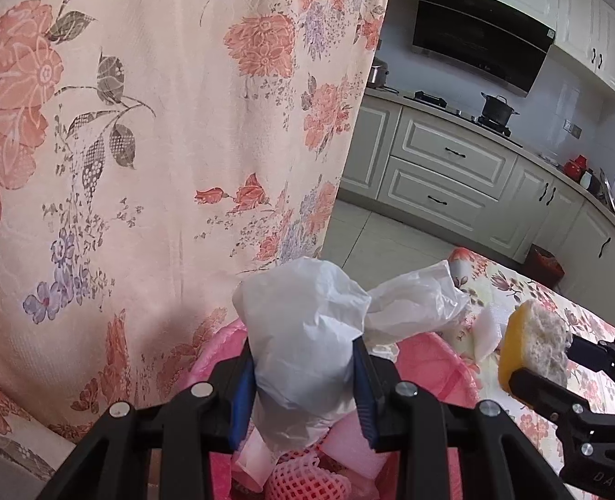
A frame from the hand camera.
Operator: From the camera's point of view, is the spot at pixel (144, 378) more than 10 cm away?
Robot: yes
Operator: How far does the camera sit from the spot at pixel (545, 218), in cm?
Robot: 130.8 cm
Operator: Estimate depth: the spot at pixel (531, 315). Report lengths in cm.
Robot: 13.4 cm
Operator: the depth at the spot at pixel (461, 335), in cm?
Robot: 33.2 cm
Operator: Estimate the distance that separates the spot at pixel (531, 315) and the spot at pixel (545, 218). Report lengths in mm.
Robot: 1808 mm
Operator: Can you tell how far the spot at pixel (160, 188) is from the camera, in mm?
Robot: 186 mm
